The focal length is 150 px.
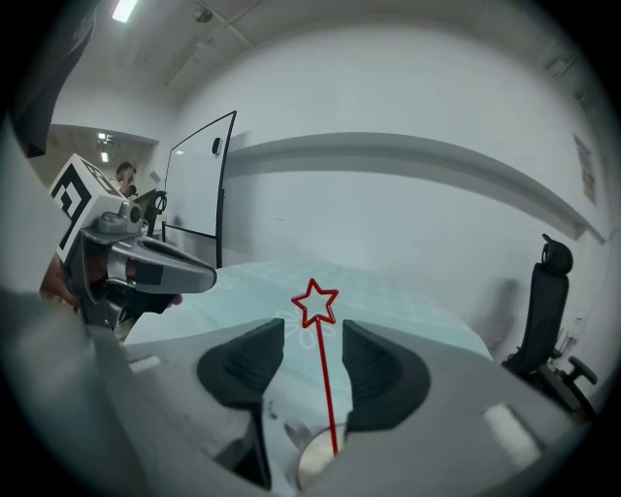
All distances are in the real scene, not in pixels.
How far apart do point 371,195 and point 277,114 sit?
2.711 ft

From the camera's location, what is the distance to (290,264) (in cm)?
81.9

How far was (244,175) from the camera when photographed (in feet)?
3.657

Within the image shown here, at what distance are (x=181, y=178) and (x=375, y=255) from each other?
5.781 ft

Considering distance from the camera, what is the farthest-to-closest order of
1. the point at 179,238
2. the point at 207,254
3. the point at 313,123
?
1. the point at 179,238
2. the point at 207,254
3. the point at 313,123

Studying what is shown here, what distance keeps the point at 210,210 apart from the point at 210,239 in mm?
549

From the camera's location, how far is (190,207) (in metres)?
0.993

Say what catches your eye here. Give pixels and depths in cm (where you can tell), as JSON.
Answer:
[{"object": "thin shaft", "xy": [327, 389]}, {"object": "framed board", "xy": [199, 185], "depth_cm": 91.7}]

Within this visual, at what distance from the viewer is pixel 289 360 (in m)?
0.239

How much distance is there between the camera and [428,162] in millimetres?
649

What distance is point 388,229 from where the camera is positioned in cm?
78.9

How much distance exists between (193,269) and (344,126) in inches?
35.34

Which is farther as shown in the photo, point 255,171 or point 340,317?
point 255,171

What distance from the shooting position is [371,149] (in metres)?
0.754

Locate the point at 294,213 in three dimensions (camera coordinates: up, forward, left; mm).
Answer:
(237, 991, 121)

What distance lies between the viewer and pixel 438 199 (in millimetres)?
662

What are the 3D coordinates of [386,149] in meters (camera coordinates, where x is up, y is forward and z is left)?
(0.585, 0.721, -0.443)

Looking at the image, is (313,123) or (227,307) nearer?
(227,307)
